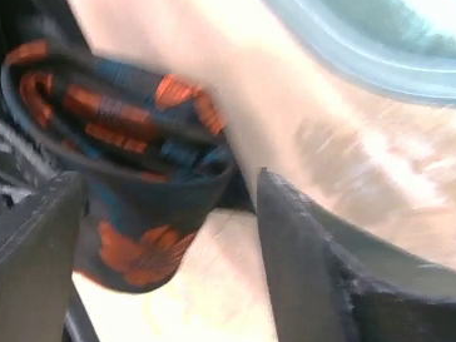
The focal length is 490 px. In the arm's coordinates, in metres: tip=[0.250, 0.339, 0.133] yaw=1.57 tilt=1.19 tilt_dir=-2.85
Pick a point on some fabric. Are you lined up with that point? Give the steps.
Fabric: pixel (132, 127)
Spot straight below the gripper: (217, 187)
Offset right in the image ≈ -0.029 m
Offset up in the image ≈ 0.023 m
Image right, in the arm's axes = (cos(yaw), sin(yaw)) = (cos(1.57), sin(1.57)) = (0.001, 1.000)
Image up, in the arm's axes = (-sin(yaw), cos(yaw)) = (-1.000, 0.001)
Move = offset right * image right + offset up * image up = -0.029 * (0.001, 1.000) + 0.023 * (-1.000, 0.001) = (-0.023, -0.029) m
Target = tip + move = (0.250, 0.339) + (-0.023, -0.029) = (0.227, 0.310) m
Length of the move = sqrt((-0.023)^2 + (-0.029)^2) = 0.037 m
Lined up (within 0.02 m)? 0.037 >= 0.02, so no
